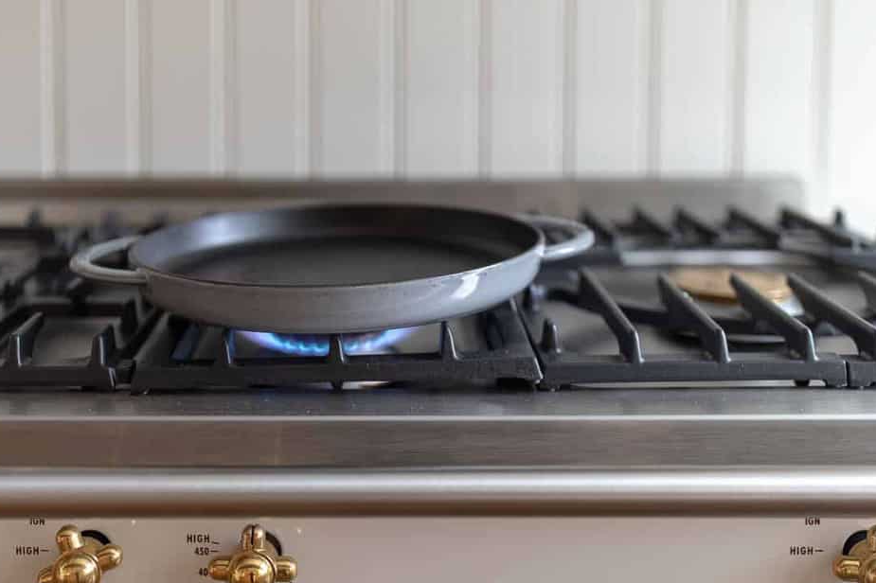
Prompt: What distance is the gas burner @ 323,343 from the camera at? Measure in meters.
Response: 1.223 m

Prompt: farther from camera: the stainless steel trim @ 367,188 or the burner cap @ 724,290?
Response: The stainless steel trim

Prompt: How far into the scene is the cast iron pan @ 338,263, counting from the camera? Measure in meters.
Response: 1.345 m

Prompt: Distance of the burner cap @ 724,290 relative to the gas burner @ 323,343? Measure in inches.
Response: 13.1 in

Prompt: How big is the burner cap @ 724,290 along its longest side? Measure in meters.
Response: 0.090 m

